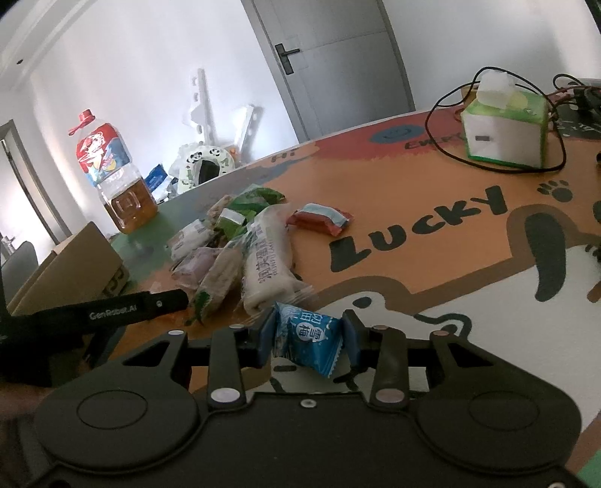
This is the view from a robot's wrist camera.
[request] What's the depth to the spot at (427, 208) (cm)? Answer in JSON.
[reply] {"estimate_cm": 23}
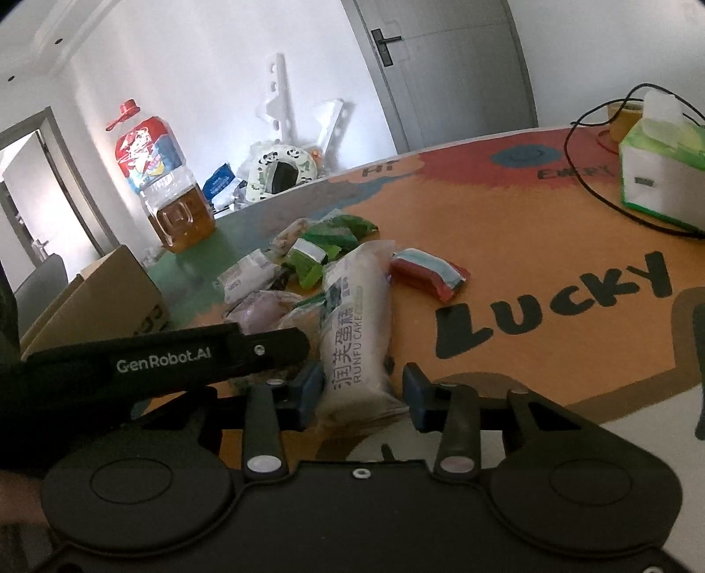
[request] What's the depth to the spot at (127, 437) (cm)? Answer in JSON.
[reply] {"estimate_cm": 5}
